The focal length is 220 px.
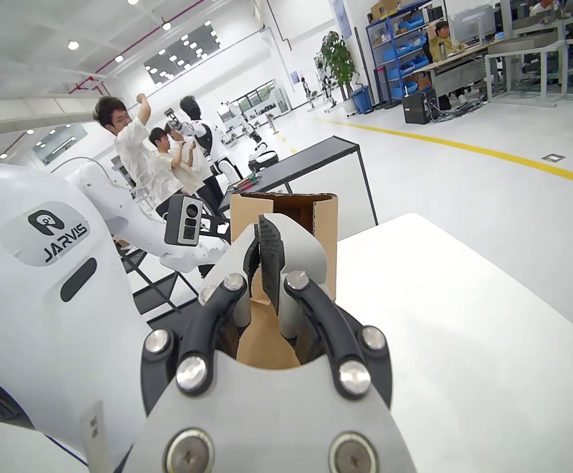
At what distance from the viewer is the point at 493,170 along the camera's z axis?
1.729 m

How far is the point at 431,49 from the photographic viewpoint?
297.7 centimetres

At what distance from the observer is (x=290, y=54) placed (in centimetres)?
528.9

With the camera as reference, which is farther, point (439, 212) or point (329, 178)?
point (439, 212)

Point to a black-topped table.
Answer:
[313, 152]

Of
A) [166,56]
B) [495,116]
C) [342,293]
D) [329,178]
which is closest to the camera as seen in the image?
[342,293]

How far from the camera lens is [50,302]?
0.219 meters

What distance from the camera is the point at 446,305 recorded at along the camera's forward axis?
1.609ft

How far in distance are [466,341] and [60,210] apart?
2.373 feet

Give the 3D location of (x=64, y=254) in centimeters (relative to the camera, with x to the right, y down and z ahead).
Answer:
(-24.0, 2.6, 23.7)

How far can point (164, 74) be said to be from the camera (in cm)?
541.2

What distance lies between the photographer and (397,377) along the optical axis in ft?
1.386

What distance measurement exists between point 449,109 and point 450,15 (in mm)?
1245

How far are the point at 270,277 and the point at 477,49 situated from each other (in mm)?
4415

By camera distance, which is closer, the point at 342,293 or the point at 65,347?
the point at 65,347

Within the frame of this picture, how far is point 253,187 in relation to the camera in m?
1.137

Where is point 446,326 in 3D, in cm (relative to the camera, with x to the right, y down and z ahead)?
(37.9, 21.2, 45.5)

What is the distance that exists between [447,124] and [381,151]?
3.136ft
